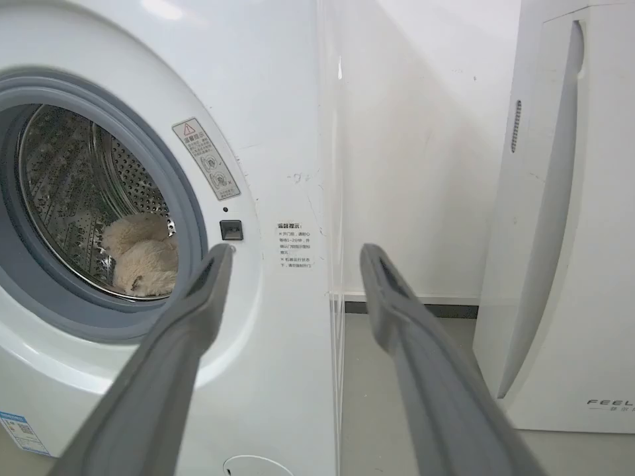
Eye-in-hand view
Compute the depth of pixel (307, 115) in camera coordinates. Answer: 26.1 cm
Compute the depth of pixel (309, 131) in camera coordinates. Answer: 26.6 cm
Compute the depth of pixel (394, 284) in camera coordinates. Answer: 9.9 cm
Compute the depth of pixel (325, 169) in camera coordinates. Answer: 28.5 cm
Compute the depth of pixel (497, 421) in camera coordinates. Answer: 6.5 cm
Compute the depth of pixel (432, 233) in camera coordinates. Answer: 86.3 cm
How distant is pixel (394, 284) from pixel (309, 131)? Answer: 19.7 cm
